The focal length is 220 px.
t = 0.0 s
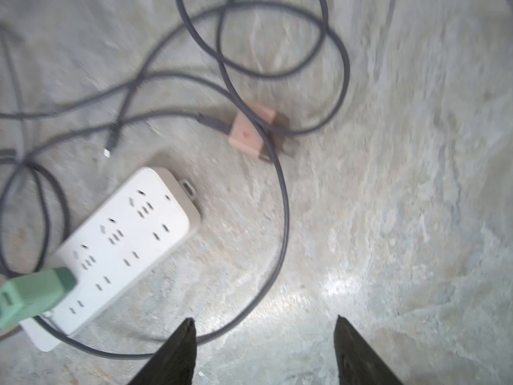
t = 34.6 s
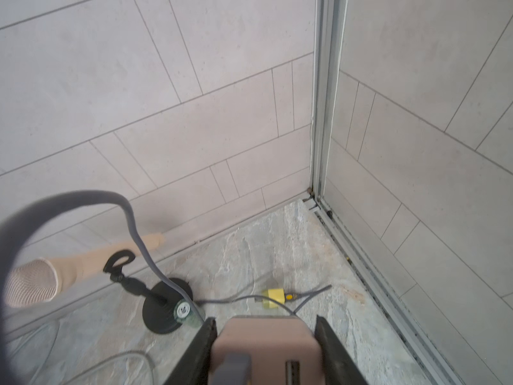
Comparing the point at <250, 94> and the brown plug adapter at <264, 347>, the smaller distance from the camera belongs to the brown plug adapter at <264, 347>.
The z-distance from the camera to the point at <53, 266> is 0.287 m.
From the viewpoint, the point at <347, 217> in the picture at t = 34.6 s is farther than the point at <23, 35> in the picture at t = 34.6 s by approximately 0.266 m.
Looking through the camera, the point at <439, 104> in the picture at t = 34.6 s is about 0.233 m away.
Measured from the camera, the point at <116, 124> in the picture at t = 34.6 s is 0.339 m away.
